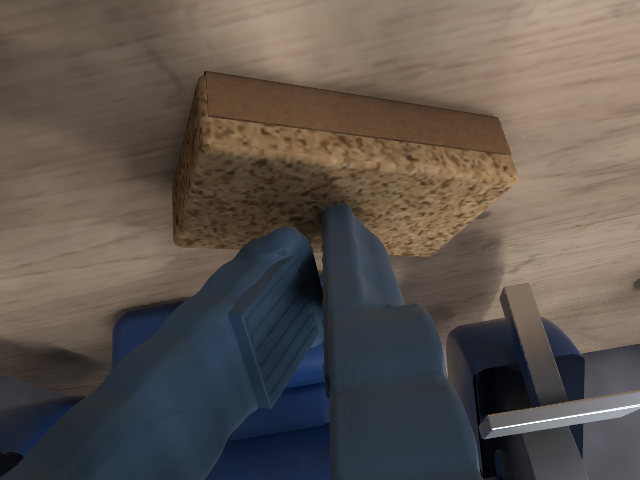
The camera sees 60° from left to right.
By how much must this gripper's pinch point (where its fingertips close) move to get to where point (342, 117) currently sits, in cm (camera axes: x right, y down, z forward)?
(0.4, -4.3, -2.2)

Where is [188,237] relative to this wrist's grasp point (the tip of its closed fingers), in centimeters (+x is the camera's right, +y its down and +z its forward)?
(-4.9, -0.6, -0.1)

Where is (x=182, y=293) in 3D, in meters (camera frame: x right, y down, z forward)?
(-0.077, 0.030, 0.308)

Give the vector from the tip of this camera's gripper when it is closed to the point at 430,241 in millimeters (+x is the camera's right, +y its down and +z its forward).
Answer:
(41, -5, 29)

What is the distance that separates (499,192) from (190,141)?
107 millimetres

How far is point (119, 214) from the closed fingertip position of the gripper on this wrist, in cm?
9.4

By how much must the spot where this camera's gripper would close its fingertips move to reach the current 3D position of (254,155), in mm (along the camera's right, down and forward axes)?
(-22, -29, -38)

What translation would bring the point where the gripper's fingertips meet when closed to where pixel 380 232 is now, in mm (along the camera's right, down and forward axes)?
(20, -8, 16)

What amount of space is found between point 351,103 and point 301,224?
0.150 ft

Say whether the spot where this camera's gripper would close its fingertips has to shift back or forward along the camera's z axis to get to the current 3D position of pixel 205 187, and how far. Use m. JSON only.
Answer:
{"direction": "back", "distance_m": 0.027}

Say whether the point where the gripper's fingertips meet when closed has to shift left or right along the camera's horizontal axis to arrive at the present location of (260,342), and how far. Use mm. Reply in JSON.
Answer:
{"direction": "left", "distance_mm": 19}

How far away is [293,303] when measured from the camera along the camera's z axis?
160 millimetres

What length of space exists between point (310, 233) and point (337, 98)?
51 mm

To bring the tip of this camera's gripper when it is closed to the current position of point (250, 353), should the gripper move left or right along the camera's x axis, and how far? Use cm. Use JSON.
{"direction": "left", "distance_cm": 2.1}

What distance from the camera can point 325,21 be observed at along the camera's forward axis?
0.153m

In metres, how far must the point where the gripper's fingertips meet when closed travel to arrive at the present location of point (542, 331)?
0.109

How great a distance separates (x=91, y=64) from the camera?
155mm

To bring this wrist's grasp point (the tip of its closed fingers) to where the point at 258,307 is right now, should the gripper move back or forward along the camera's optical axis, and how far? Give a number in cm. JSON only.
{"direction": "back", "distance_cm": 5.1}

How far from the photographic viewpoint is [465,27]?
0.162 m

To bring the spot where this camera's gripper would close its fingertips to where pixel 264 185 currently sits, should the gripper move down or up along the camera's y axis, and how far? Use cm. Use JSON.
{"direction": "up", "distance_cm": 2.2}
